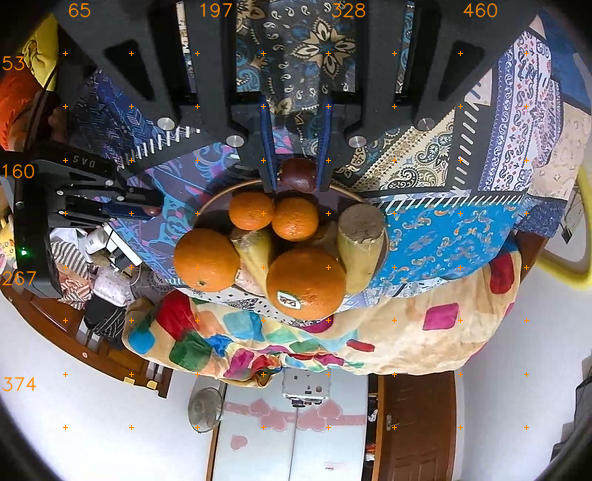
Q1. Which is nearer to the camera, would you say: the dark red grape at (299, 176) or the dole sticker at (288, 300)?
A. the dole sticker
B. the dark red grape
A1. B

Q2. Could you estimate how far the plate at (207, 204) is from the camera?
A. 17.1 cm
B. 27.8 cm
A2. A

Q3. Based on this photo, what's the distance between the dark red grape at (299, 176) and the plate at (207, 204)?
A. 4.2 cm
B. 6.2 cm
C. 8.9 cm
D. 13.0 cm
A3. C

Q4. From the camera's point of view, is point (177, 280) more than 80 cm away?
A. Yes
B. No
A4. B

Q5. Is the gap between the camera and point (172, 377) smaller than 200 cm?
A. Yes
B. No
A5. A

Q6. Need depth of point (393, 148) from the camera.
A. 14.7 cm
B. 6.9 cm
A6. A

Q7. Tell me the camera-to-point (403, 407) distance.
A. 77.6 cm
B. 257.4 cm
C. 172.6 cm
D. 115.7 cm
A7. C

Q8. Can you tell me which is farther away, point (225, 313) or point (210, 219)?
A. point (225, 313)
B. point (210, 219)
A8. A

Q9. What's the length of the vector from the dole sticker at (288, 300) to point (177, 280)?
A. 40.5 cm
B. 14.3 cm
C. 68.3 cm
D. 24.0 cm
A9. D

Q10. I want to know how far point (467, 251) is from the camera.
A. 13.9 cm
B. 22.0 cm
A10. B

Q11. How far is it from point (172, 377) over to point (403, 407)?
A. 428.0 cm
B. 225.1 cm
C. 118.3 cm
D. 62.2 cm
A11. B

